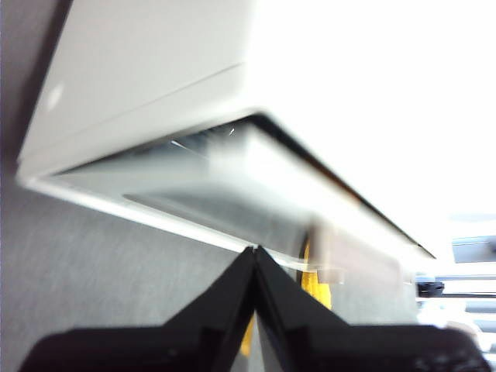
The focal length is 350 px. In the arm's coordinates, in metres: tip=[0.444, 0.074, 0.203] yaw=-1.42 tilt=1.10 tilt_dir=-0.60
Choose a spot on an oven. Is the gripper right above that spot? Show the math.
Oven: pixel (156, 70)
Where the gripper would land: (23, 293)
Gap right in the image ≈ -0.028 m (measured in the arm's xy plane; from this camera angle, the point appears right of the landing spot)
Gap up in the image ≈ 0.081 m
Image right, in the arm's axes = (cos(yaw), sin(yaw)) = (cos(-1.42), sin(-1.42)) = (0.150, -0.989)
Image up, in the arm's axes = (-sin(yaw), cos(yaw)) = (0.989, 0.150)
Move = gap right * image right + gap up * image up = -0.028 * (0.150, -0.989) + 0.081 * (0.989, 0.150) = (0.076, 0.040) m
Target = tip + move = (0.444, 0.074) + (0.076, 0.040) = (0.520, 0.114) m
Distance to move = sqrt(0.076^2 + 0.040^2) = 0.086 m
Lined up (within 0.02 m)? 0.086 >= 0.02, so no
